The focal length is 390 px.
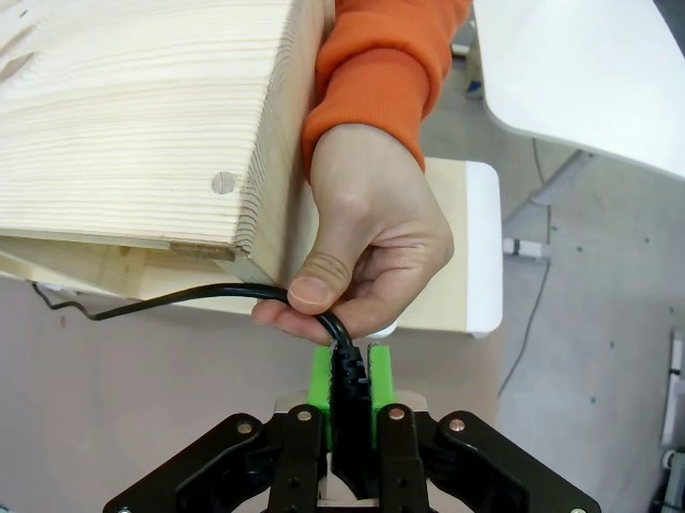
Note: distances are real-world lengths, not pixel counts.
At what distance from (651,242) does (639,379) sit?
0.626m

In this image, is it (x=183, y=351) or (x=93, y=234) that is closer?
(x=93, y=234)

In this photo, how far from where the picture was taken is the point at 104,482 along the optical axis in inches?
15.62

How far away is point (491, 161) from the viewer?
4.841ft

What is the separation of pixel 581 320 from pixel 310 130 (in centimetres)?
148.9

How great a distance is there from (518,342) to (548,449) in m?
0.438

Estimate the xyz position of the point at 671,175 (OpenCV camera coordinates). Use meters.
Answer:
(0.603, -0.164, 0.512)

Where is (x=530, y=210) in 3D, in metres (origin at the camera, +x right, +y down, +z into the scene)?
(0.529, -0.155, 1.001)

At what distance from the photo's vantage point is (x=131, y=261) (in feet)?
1.183

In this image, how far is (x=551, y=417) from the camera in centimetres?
121.6

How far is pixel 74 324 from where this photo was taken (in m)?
0.450

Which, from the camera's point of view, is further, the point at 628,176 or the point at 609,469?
the point at 628,176

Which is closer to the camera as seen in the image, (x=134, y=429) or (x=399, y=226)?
(x=399, y=226)

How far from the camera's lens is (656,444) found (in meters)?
1.152

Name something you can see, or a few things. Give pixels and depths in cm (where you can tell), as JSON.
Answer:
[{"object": "white side table", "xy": [599, 75], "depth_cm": 55.7}, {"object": "cable", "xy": [203, 292]}]

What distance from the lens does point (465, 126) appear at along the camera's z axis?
1516 mm

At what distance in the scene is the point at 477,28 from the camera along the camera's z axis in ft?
1.823

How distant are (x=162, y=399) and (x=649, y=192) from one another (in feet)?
6.695
